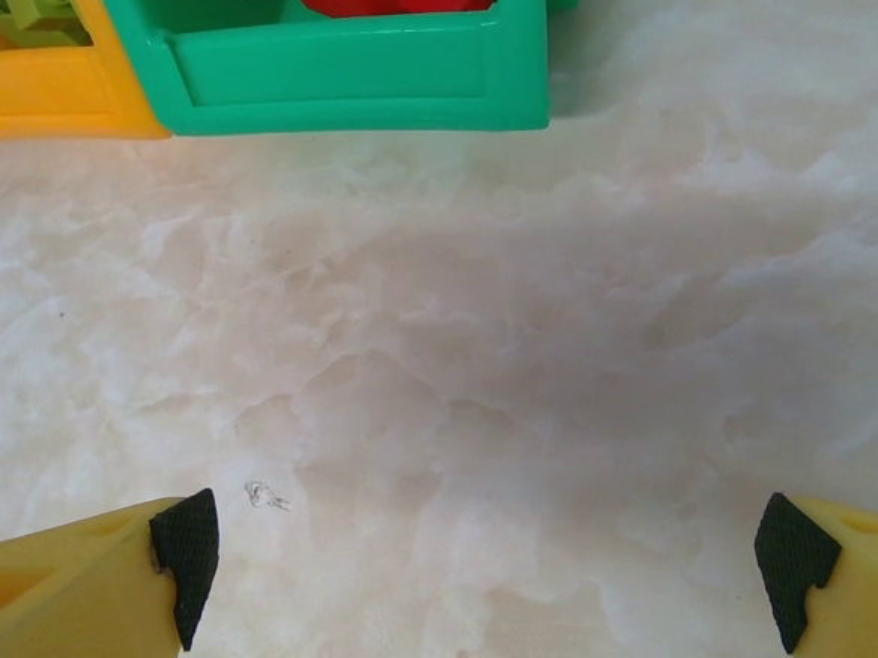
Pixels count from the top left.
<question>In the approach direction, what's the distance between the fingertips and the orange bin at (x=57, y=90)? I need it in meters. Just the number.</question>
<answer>0.132</answer>
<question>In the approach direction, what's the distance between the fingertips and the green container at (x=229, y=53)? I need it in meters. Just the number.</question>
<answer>0.108</answer>
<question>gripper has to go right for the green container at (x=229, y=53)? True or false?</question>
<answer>False.</answer>
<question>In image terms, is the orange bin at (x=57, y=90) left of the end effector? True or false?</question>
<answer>True.</answer>
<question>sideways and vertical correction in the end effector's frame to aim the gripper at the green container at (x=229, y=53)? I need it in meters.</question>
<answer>0.070 to the left, then 0.064 up</answer>
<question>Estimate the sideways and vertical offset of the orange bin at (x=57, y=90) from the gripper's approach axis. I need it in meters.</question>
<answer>0.137 to the left, then 0.052 up</answer>
